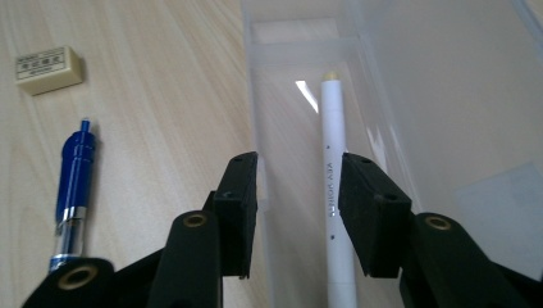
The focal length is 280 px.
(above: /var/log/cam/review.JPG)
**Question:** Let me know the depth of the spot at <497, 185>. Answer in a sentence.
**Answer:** The spot at <497, 185> appears at a camera distance of 9.8 centimetres.

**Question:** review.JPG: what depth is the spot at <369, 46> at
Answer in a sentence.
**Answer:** The camera sees the spot at <369, 46> at a depth of 17.1 centimetres.

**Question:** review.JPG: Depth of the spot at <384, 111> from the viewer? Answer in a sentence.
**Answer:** The range from the camera to the spot at <384, 111> is 17.0 centimetres.

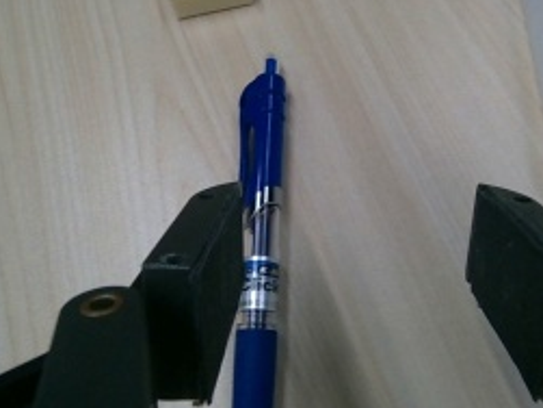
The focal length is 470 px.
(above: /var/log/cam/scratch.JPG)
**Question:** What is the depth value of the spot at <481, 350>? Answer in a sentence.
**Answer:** The z-distance from the camera to the spot at <481, 350> is 13.2 centimetres.

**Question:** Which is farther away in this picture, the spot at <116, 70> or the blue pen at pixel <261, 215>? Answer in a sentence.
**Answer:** As for the spot at <116, 70> and the blue pen at pixel <261, 215>, the farther away is the spot at <116, 70>.

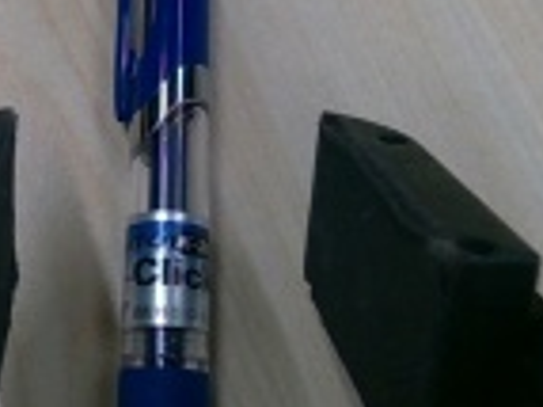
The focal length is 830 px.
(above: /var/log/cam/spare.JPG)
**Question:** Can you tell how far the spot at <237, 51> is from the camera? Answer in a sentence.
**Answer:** The depth of the spot at <237, 51> is 13.3 centimetres.

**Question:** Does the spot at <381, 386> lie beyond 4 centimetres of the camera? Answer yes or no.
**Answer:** yes

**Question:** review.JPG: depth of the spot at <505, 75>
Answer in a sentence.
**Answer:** The spot at <505, 75> sits 9.4 centimetres from the camera.

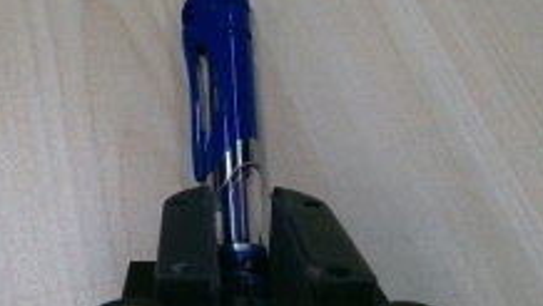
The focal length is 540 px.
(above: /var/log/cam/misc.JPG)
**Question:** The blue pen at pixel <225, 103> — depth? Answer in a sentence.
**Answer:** The estimated depth of the blue pen at pixel <225, 103> from the camera is 10.0 centimetres.

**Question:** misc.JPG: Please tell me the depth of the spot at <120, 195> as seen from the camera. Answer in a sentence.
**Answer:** The spot at <120, 195> has a depth from the camera of 11.5 centimetres.

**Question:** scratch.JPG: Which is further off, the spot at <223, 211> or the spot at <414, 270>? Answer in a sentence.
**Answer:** Between the spot at <223, 211> and the spot at <414, 270>, the more distant from the lens is the spot at <414, 270>.

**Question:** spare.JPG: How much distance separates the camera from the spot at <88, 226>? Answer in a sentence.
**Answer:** The depth at the spot at <88, 226> is 12.1 centimetres.

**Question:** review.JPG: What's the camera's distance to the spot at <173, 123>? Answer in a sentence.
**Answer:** In camera coordinates, the spot at <173, 123> has a depth of 16.8 centimetres.

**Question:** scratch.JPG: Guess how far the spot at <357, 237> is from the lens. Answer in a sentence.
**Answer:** The spot at <357, 237> sits 14.8 centimetres from the camera.

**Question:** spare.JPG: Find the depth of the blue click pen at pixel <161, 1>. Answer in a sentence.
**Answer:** From where the picture was taken, the blue click pen at pixel <161, 1> is about 12.2 centimetres away.

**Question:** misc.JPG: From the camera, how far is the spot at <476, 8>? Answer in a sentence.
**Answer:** The spot at <476, 8> lies at roughly 14.8 centimetres from the camera.

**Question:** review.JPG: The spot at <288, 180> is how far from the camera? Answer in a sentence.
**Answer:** The spot at <288, 180> sits 15.6 centimetres from the camera.

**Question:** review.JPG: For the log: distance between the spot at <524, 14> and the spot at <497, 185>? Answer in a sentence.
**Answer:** A straight line from the spot at <524, 14> to the spot at <497, 185> would be 5.6 centimetres long.

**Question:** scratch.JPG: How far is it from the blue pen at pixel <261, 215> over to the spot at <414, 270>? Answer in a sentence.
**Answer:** The distance of the blue pen at pixel <261, 215> from the spot at <414, 270> is about 5.0 centimetres.

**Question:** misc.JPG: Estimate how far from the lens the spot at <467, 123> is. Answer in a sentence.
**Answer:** Looking through the camera, the spot at <467, 123> is about 13.4 centimetres away.

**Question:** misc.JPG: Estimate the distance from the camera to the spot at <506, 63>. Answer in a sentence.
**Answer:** The depth at the spot at <506, 63> is 14.2 centimetres.

